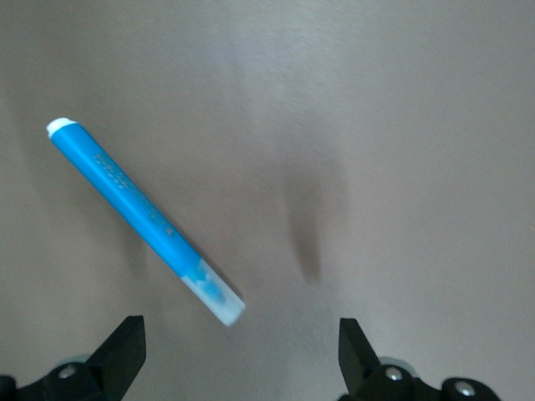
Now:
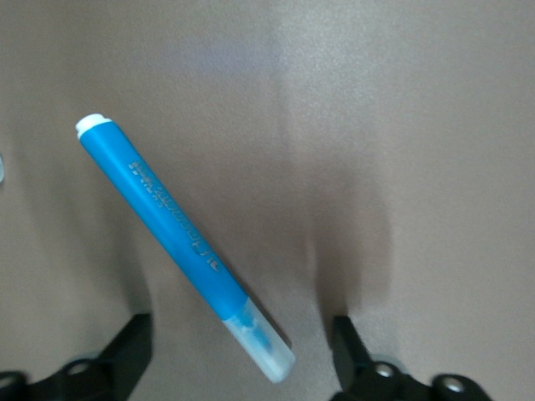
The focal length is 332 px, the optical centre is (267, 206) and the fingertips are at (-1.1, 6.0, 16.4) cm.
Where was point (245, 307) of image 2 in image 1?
[198, 265]
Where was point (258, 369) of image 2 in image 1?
[214, 317]
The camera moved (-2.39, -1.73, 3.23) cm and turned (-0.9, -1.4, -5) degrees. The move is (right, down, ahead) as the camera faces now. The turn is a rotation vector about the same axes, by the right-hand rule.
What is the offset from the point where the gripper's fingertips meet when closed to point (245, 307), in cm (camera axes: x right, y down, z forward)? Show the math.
Match in image 1: (198, 265)
Lens distortion: small
Corrected for the turn = (198, 265) rotated by (0.9, 1.4, 5) degrees = (202, 254)
Disparity in y = 254 - 307 = -53 px
Pixels from centre = 254 - 206 = 48 px
Depth = (focal length * move down - pixels from centre * move ahead) / disparity = (332 * (-1.73) - 48 * 3.23) / (-53) = (-574.36 - 155.04) / (-53) = -729.4 / (-53) = 13.8 cm
Right of the camera = (x - centre x) * depth / focal length = (245 - 267) * 13.8 / 332 = -0.9 cm
Down from the camera = (y - centre y) * depth / focal length = (307 - 206) * 13.8 / 332 = 4.2 cm
From the fingertips = (right, down, depth) - fingertips = (-0.9, 4.2, 13.8) - (-1.1, 6.0, 16.4) = (0.2, -1.8, -2.6) cm
If I closed now, would that point be between the fingertips? no
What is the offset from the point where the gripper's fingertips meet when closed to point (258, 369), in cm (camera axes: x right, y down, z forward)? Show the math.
Match in image 1: (214, 317)
Lens distortion: small
Corrected for the turn = (214, 317) rotated by (0.9, 1.4, 5) degrees = (213, 306)
Disparity in y = 306 - 369 = -63 px
Pixels from centre = 306 - 206 = 100 px
Depth = (focal length * move down - pixels from centre * move ahead) / disparity = (332 * (-1.73) - 100 * 3.23) / (-63) = (-574.36 - 323) / (-63) = -897.36 / (-63) = 14.2 cm
Right of the camera = (x - centre x) * depth / focal length = (258 - 267) * 14.2 / 332 = -0.4 cm
Down from the camera = (y - centre y) * depth / focal length = (369 - 206) * 14.2 / 332 = 7.0 cm
From the fingertips = (right, down, depth) - fingertips = (-0.4, 7.0, 14.2) - (-1.1, 6.0, 16.4) = (0.7, 1.0, -2.2) cm
If I closed now, would that point be between the fingertips? yes
